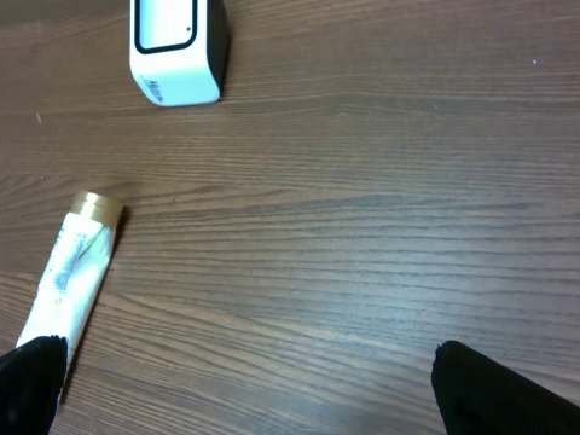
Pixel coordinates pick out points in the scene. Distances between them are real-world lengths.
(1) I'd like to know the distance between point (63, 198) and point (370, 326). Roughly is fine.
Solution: The distance separating point (63, 198) and point (370, 326) is roughly 0.37 m.
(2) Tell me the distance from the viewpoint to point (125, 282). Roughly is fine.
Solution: Looking through the camera, point (125, 282) is about 0.38 m away.
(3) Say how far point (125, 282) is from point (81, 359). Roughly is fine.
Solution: A straight line from point (125, 282) to point (81, 359) would be 0.09 m long.
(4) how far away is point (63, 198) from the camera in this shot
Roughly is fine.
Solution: From the viewpoint of this photo, point (63, 198) is 0.44 m away.
